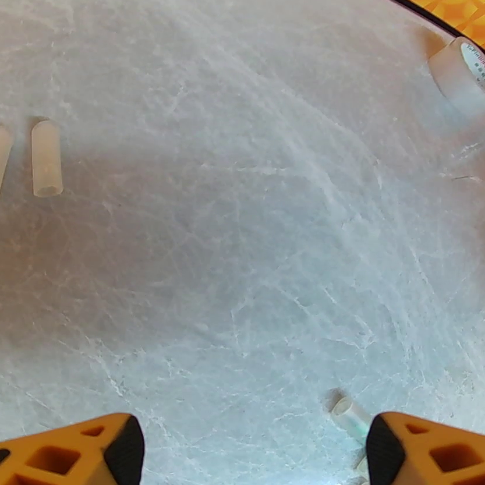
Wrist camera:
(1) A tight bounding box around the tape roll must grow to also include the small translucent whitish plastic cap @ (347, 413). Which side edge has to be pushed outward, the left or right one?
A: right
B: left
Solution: B
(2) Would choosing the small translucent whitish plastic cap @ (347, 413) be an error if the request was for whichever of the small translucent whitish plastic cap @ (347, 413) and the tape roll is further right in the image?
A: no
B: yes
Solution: B
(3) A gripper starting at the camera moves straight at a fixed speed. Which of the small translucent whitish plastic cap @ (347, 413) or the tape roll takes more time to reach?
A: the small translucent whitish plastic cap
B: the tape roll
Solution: B
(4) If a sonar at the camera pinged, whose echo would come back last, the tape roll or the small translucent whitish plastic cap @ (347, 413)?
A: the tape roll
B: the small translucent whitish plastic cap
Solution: A
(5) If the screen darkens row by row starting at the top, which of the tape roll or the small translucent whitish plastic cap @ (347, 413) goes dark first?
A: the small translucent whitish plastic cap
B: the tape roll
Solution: B
